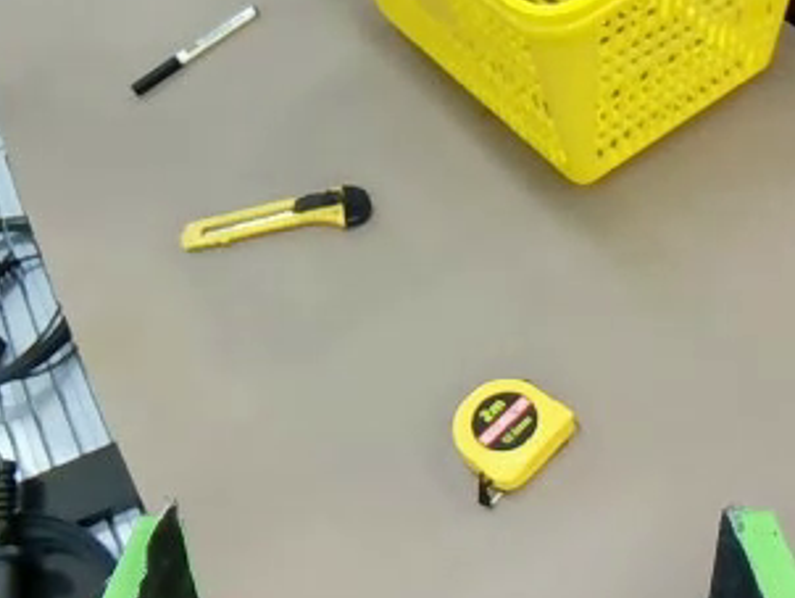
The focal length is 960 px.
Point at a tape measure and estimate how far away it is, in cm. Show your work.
Position in the image: (509, 422)
Endpoints: (469, 468), (543, 393)
Span in pixels = sqrt((543 - 469)^2 + (468 - 393)^2) = 105 px
Real span ≈ 6.0 cm
Distance from the camera = focal length * real span / span in pixels = 960 * 6.0 / 105 = 54.9 cm
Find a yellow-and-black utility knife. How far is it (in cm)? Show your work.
Position in the image: (340, 209)
Endpoints: (185, 230), (371, 203)
Span in pixels = sqrt((371 - 185)^2 + (230 - 203)^2) = 188 px
Real span ≈ 14.3 cm
Distance from the camera = focal length * real span / span in pixels = 960 * 14.3 / 188 = 73.0 cm
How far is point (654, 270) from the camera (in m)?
0.60
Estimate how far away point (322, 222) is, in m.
0.69
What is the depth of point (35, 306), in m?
0.88
